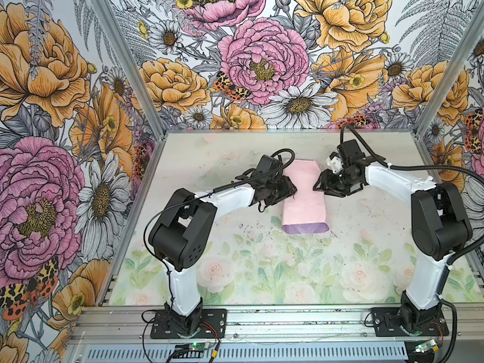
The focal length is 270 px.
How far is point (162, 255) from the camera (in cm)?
52.0
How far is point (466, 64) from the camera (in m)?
0.991
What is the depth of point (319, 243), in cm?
90.8
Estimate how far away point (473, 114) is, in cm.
95.2
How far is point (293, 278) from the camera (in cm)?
83.3
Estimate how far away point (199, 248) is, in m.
0.520
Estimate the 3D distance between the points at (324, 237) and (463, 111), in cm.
69.0
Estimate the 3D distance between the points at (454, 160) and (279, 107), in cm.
73.3
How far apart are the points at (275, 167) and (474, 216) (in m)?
0.725
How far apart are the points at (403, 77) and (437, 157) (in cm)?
37.3
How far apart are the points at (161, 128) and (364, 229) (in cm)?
97.5
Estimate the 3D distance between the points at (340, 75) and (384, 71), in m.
0.168
